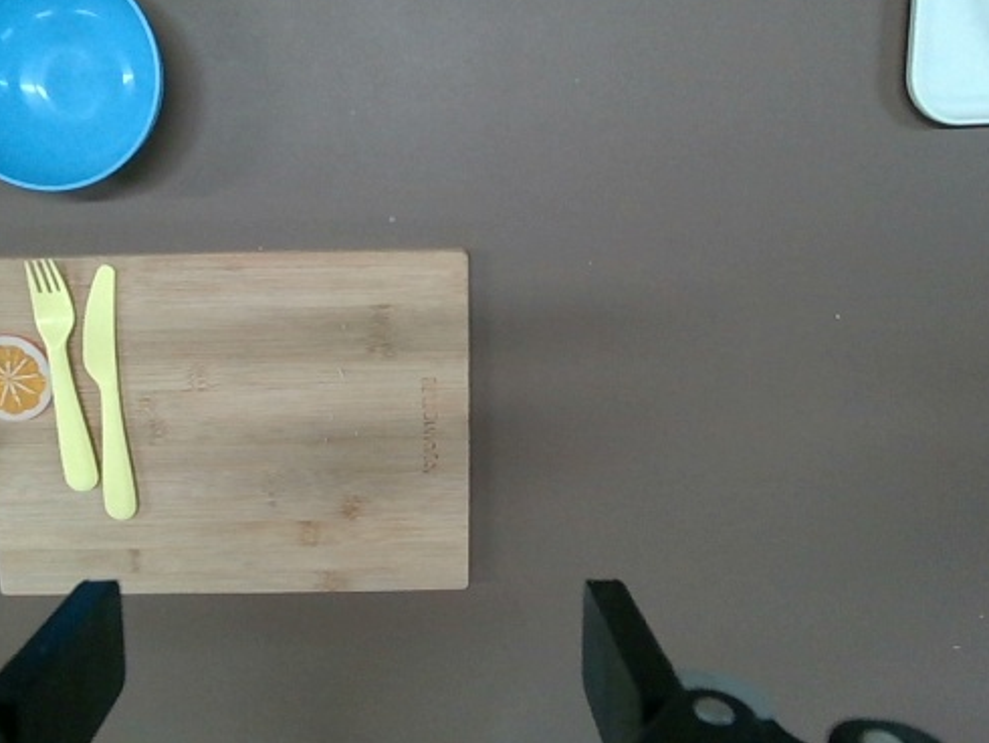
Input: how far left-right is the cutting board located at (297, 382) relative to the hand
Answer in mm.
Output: 61 mm left
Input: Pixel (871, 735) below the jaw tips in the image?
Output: Yes
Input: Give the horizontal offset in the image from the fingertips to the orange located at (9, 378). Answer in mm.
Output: 251 mm left
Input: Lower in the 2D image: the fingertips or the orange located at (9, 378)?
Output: The fingertips
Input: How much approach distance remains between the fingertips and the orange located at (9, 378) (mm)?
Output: Approx. 349 mm
